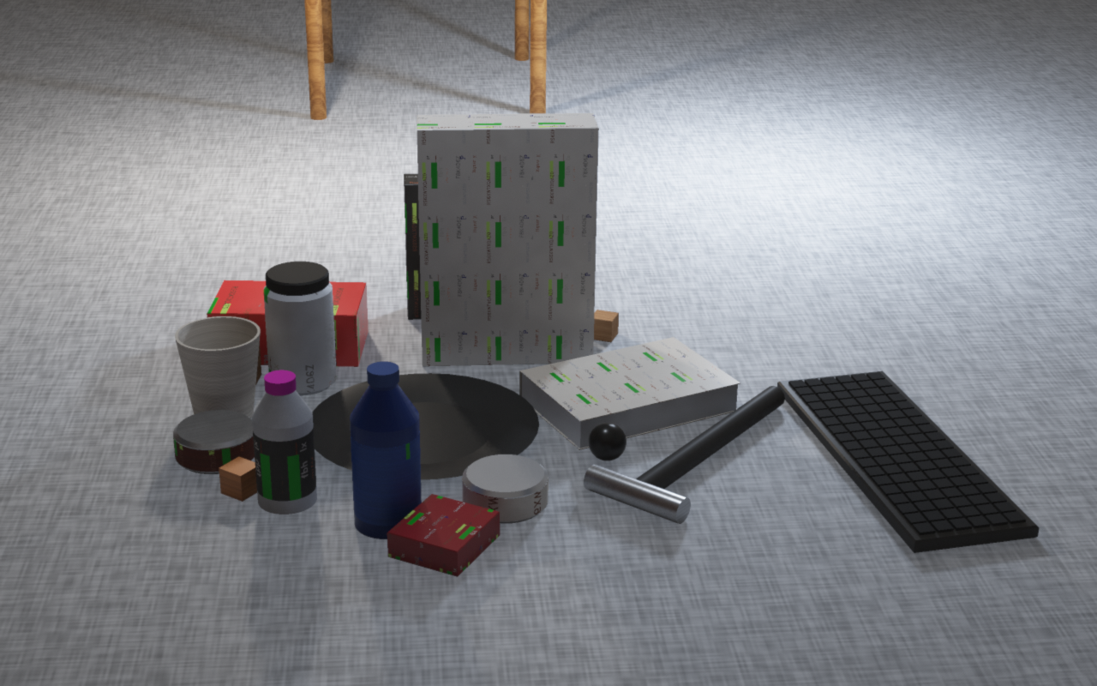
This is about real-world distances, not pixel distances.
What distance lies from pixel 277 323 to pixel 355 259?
1.412ft

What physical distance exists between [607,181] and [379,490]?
1096mm

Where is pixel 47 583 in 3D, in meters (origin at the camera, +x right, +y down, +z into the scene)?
(-0.455, 0.219, 1.487)

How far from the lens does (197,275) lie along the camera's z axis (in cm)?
216.5

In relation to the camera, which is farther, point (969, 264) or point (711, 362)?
point (969, 264)

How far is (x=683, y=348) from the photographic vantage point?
188.6 centimetres

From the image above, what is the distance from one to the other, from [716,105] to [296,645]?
1.748m

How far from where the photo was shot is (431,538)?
4.966 ft

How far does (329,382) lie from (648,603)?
543mm

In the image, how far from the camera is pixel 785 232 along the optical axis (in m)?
2.336

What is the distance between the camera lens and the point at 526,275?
1877 mm

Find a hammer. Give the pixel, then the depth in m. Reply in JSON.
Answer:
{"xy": [680, 462], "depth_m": 1.663}

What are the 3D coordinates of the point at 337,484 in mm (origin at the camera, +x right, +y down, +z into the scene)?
(-214, 144, 1658)

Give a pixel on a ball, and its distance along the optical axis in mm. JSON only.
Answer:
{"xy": [607, 442], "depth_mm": 1687}

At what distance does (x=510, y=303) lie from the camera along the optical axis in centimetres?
189.0

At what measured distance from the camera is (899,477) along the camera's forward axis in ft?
5.415

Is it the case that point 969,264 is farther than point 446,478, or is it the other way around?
point 969,264

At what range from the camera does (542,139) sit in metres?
1.811

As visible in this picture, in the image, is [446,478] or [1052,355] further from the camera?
[1052,355]
